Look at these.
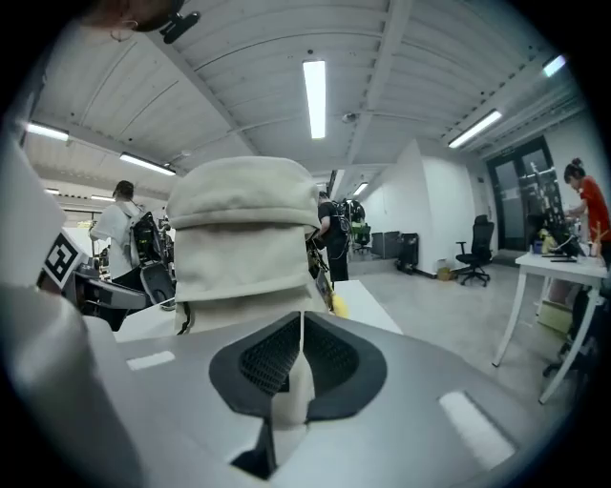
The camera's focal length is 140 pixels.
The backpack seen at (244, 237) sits 20.3 cm from the camera.
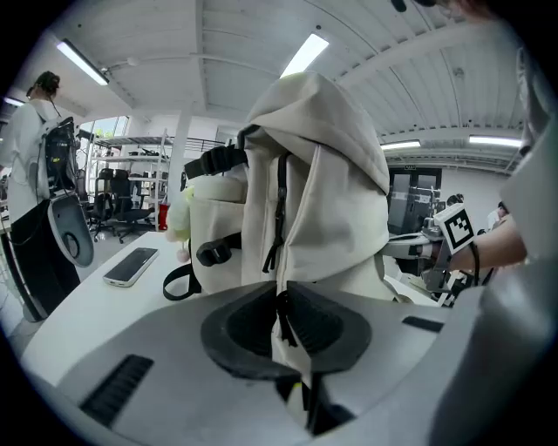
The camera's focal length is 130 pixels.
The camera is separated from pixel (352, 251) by 14.8 cm.
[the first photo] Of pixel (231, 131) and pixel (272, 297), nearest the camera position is pixel (272, 297).
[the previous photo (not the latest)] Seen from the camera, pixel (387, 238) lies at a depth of 324.7 cm.
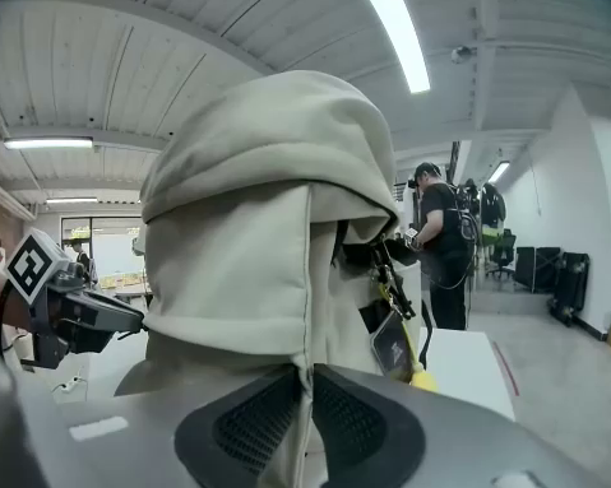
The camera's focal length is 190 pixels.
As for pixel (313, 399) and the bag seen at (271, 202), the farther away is the bag seen at (271, 202).
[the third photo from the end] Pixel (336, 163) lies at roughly 310.4 cm from the camera.
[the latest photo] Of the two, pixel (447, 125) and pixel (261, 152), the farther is pixel (447, 125).
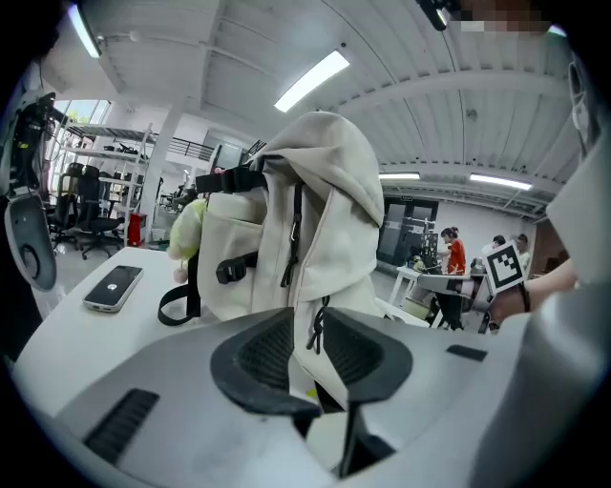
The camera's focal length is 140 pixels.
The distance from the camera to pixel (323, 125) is 15.2 cm.
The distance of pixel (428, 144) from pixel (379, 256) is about 367.3 cm.
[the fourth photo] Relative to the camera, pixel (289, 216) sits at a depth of 17.6 cm.
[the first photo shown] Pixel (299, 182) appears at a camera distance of 23.4 cm.
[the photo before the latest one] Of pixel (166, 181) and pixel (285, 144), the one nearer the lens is pixel (285, 144).
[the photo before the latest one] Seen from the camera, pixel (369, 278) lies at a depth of 18.8 cm.
